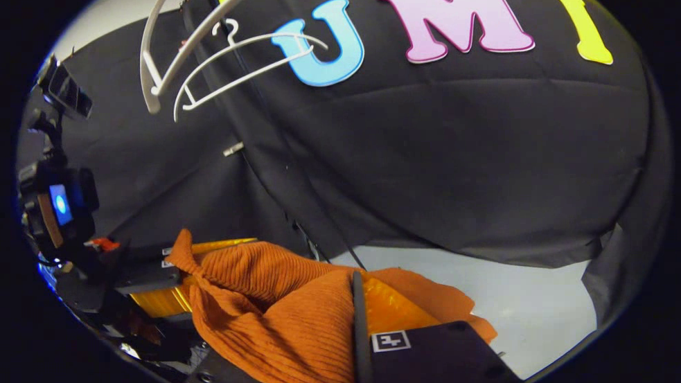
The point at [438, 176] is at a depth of 0.70 m.
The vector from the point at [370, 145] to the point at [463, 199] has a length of 0.40 m.
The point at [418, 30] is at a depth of 0.38 m.
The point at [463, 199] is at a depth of 0.71 m.
